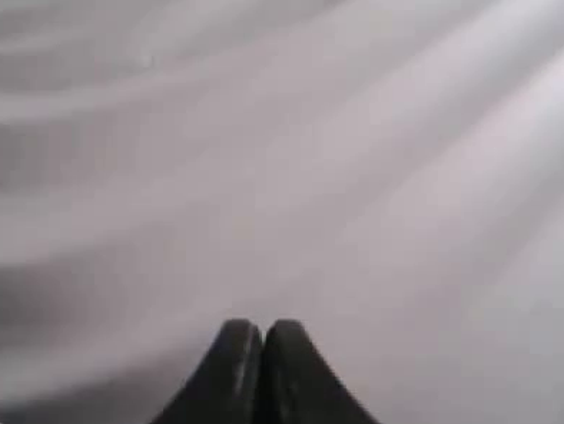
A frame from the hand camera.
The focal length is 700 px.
> Hey, which is nearer the camera, the spot at pixel (345,96) or the spot at pixel (90,169)?
That's the spot at pixel (345,96).
> How far away from the viewer does the spot at pixel (175,115) sit?
About 1043 mm from the camera.
> depth from camera for the spot at pixel (70,254)
Depth: 1109 mm.
> how far the spot at pixel (90,169) from the spot at pixel (175,115)
Looks like 175 mm.
> Is the spot at pixel (418,320) more distant from the camera than 600 mm?
Yes.
> How far is the spot at pixel (139,295) from where the picture was taken?
It's about 1060 mm away.
> What is the distance between the spot at pixel (418,320) and the spot at pixel (345,96), measured point to point?
Straight line: 302 mm.
